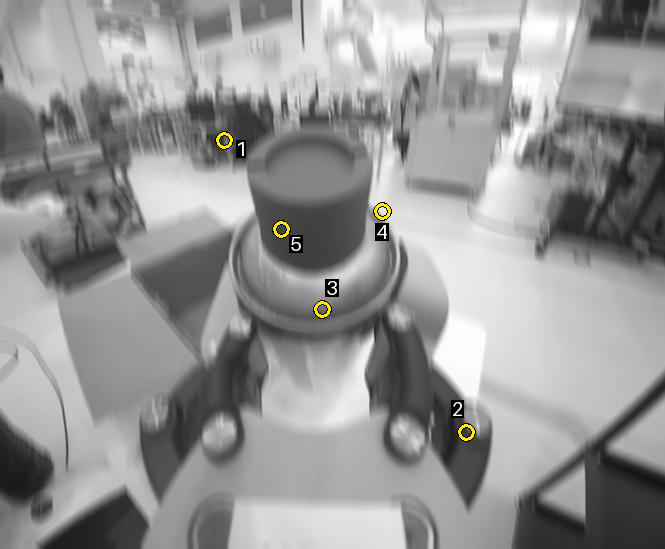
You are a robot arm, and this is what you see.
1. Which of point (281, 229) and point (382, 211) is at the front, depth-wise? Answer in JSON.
{"estimate": "point (281, 229)"}
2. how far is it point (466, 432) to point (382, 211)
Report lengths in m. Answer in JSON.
{"estimate_m": 2.83}
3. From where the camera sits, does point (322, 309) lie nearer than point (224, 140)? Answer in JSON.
{"estimate": true}
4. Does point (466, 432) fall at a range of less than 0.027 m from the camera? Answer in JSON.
{"estimate": false}
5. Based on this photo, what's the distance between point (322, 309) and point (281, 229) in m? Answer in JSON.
{"estimate_m": 0.03}
